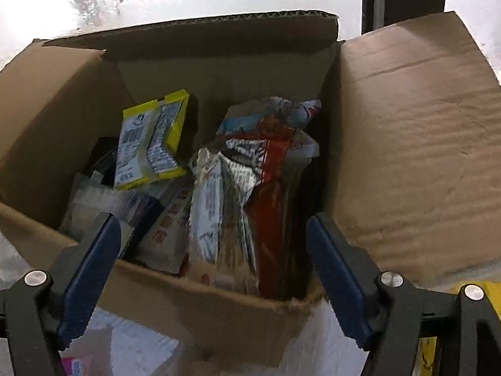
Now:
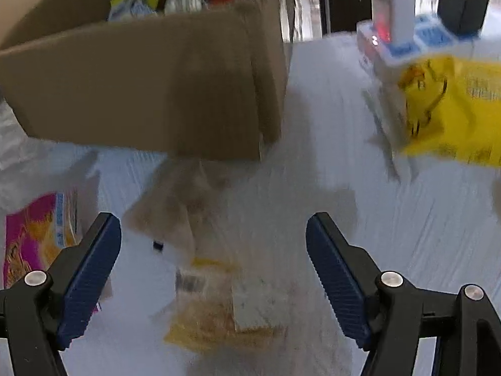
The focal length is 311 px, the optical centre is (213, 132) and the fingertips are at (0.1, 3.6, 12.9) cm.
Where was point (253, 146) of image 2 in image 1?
[272, 351]
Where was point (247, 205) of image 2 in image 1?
out of view
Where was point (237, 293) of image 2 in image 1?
out of view
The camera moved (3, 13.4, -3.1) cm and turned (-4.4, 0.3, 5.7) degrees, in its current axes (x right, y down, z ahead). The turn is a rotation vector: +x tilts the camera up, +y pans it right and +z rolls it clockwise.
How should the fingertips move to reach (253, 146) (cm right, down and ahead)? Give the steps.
Match in image 1: (272, 351)
Lens distortion: too large to triangulate
Estimated depth ~ 21.5 cm
Right of the camera = (x - centre x) * depth / focal length = (253 - 213) * 21.5 / 311 = 2.8 cm
Down from the camera = (y - centre y) * depth / focal length = (146 - 132) * 21.5 / 311 = 1.0 cm
From the fingertips = (right, down, depth) - fingertips = (2.8, 1.0, 21.5) - (0.1, 3.6, 12.9) = (2.7, -2.6, 8.6) cm
Between the fingers? no
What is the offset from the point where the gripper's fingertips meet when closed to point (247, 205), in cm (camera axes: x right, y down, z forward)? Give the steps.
Match in image 1: out of view, so can't triangulate
Estimated depth ~ 21.9 cm
Right of the camera = (x - centre x) * depth / focal length = (247 - 213) * 21.9 / 311 = 2.4 cm
Down from the camera = (y - centre y) * depth / focal length = (205 - 132) * 21.9 / 311 = 5.1 cm
From the fingertips = (right, down, depth) - fingertips = (2.4, 5.1, 21.9) - (0.1, 3.6, 12.9) = (2.3, 1.5, 9.0) cm
Between the fingers? no
